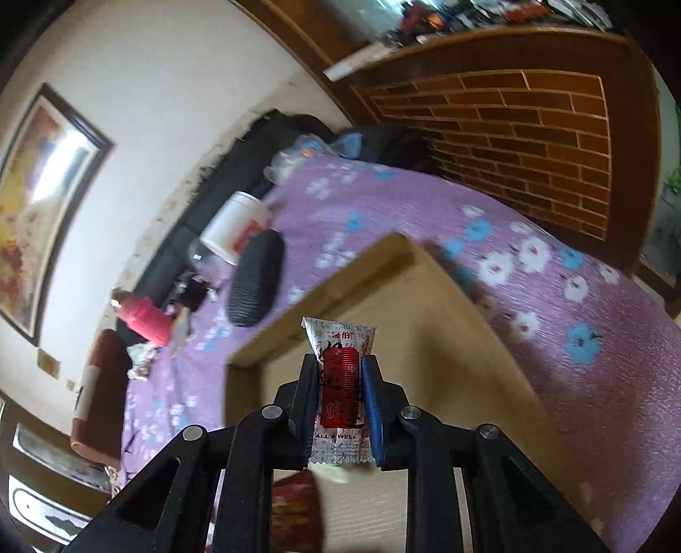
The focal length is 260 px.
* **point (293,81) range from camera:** 122.4 cm
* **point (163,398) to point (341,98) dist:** 154.6 cm
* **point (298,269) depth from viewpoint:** 30.5 cm
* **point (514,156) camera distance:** 56.7 cm
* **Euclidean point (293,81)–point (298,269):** 161.4 cm
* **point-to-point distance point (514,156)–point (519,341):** 75.6 cm
